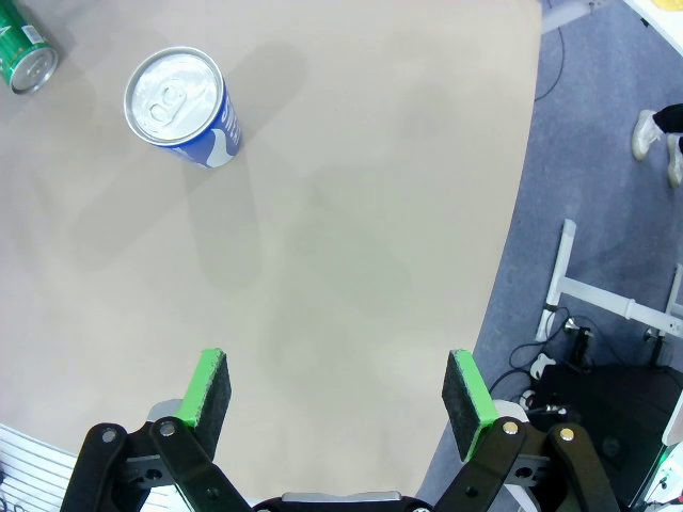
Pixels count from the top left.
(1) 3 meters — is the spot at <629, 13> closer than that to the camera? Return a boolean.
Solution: True
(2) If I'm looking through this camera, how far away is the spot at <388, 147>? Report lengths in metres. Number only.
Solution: 0.33
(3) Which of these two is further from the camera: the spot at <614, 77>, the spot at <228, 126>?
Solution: spot at <614, 77>
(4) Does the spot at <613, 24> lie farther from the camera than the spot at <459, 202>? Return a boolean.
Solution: True
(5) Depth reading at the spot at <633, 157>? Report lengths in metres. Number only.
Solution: 1.44
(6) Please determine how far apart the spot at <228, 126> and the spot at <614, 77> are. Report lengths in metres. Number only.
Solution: 1.96
